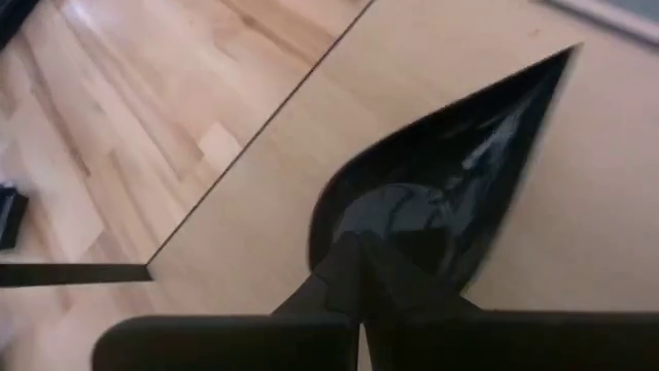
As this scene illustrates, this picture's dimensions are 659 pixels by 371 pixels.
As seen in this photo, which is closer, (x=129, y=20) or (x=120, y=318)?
(x=120, y=318)

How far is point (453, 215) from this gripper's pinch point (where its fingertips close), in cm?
3.1

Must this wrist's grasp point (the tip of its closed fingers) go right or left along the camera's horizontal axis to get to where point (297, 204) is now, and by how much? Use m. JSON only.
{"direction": "left", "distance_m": 0.024}

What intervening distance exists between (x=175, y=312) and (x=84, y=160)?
0.657ft

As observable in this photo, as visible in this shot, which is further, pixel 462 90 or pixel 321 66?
pixel 321 66

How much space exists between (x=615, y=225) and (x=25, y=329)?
37.0 cm

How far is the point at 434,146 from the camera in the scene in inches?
4.33

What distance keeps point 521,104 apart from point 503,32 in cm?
4.2

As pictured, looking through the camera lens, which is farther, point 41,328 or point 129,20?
point 129,20

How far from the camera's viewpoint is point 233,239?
150 mm

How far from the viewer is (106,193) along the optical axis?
259 millimetres

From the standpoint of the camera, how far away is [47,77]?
13.11 inches

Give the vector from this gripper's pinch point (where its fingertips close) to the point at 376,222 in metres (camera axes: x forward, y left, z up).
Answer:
(0.005, -0.006, 0.007)

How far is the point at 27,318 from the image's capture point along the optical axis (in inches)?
10.22

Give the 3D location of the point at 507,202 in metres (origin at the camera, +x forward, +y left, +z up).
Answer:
(0.106, -0.057, -0.005)

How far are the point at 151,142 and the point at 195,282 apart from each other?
0.479 ft

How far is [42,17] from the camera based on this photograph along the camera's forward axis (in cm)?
36.6

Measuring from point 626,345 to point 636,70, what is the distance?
110 mm

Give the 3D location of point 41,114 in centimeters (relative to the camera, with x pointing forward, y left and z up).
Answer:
(32.1, 27.7, 7.1)

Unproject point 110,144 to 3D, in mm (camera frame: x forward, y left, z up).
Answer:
(271, 177, 35)

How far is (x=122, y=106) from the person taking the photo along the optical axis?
0.277m

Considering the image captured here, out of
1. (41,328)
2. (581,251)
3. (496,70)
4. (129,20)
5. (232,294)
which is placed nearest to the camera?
(581,251)

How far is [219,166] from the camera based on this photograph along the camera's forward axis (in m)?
0.222

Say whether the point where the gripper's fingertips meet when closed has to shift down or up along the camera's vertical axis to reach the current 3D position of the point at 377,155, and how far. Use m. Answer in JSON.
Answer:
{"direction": "up", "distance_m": 0.030}

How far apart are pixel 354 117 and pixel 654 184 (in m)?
0.099

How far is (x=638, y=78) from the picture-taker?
0.344 feet

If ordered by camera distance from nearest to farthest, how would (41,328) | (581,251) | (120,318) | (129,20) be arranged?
(581,251) → (120,318) → (41,328) → (129,20)
